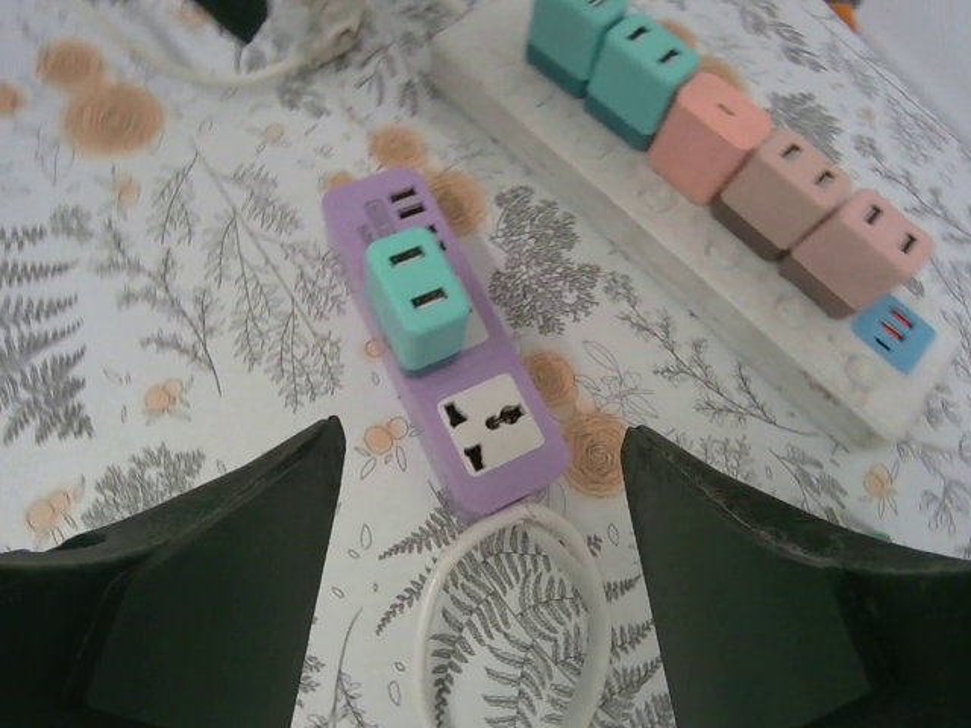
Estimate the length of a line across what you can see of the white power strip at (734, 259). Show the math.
Real size ≈ 29.7 cm
Endpoints: (439, 35), (922, 402)
Size in the image = √((922 − 439)² + (402 − 35)²) = 607 px
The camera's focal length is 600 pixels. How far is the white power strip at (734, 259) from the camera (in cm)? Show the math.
Depth = focal length × real size ÷ size in the image = 600 × 29.7 ÷ 607 = 29.4 cm
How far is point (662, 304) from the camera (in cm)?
30.6
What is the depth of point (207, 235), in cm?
28.4
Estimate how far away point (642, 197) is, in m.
0.291
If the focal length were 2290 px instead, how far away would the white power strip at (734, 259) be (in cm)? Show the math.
Depth = focal length × real size ÷ size in the image = 2290 × 29.7 ÷ 607 = 112.0 cm
